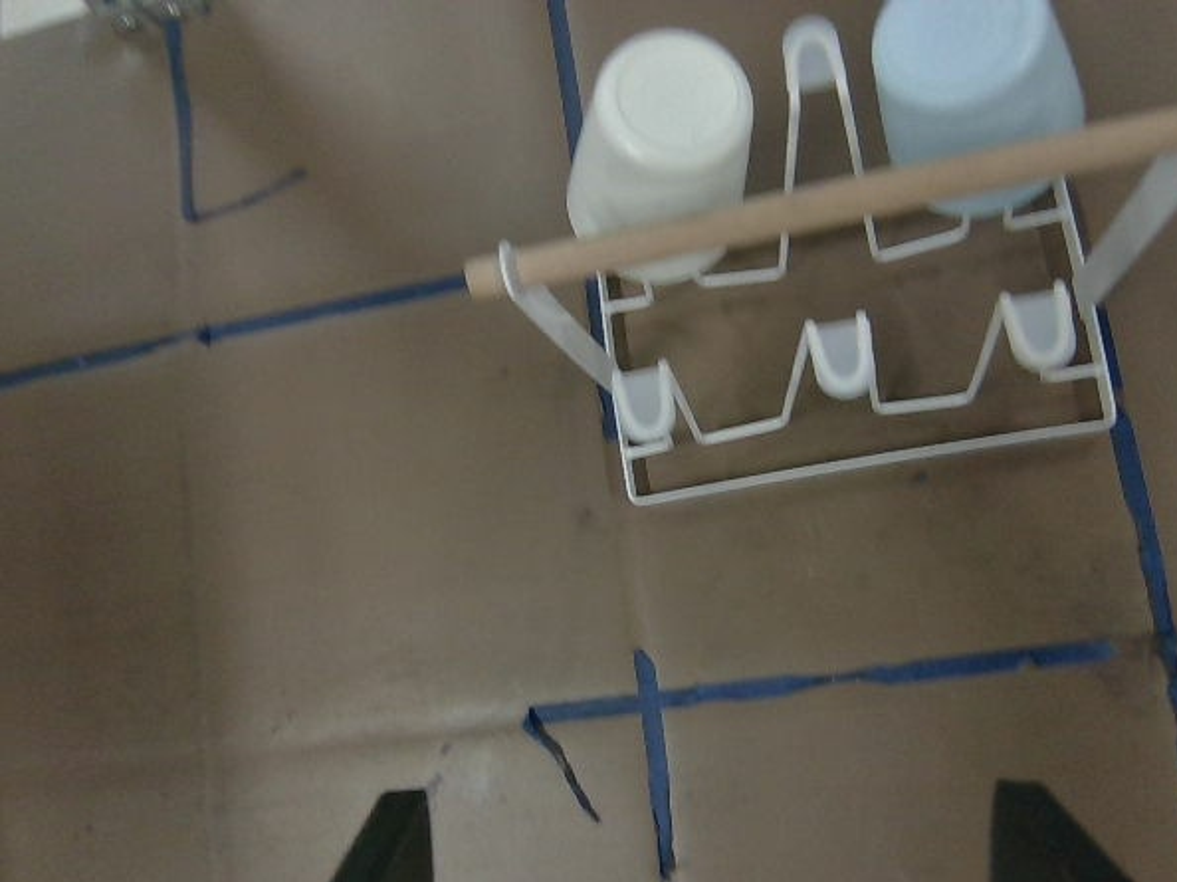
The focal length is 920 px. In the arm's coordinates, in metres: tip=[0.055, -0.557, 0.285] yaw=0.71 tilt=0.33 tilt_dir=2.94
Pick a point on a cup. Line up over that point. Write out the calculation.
Cup: at (666, 129)
Where the gripper would land: (793, 680)
Error right in the picture ~ -0.030 m
Error up in the picture ~ 0.214 m
Picture right, in the arm's axes = (cos(yaw), sin(yaw)) = (cos(0.71), sin(0.71)) = (0.758, 0.652)
Picture up, in the arm's axes = (-sin(yaw), cos(yaw)) = (-0.652, 0.758)
Move = error right * picture right + error up * picture up = -0.030 * (0.758, 0.652) + 0.214 * (-0.652, 0.758) = (-0.162, 0.143) m
New position = tip + move = (0.055, -0.557) + (-0.162, 0.143) = (-0.107, -0.414) m
Length of the move = sqrt((-0.162)**2 + 0.143**2) = 0.216 m
Already lined up (within 0.02 m)? 0.216 >= 0.02, so no
